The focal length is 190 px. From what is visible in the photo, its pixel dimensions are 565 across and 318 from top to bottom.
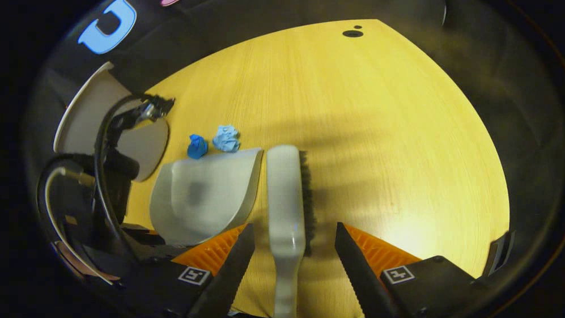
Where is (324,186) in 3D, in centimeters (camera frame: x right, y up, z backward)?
(5.0, -3.7, -21.1)

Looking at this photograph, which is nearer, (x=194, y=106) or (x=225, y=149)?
(x=225, y=149)

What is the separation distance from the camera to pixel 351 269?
0.091 metres

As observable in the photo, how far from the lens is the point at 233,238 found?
12.2 cm

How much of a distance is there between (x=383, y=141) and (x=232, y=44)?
0.570 m

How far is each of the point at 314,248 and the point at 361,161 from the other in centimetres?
13.1

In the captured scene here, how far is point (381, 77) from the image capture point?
0.811ft

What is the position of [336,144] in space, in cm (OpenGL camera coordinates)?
(7.0, 2.1, -22.8)

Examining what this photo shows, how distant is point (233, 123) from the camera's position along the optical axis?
0.979 ft

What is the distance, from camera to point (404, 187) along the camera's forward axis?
0.178 m

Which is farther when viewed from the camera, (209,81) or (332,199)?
(209,81)

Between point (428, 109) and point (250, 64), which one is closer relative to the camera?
point (428, 109)

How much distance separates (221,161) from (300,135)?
12.6 centimetres

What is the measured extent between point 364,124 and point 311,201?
13.7 centimetres

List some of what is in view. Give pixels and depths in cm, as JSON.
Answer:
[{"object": "broom", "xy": [285, 216], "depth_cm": 17.0}]

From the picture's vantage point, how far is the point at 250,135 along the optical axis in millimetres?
277

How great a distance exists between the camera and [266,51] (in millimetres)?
383

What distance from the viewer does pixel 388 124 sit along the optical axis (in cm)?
21.4
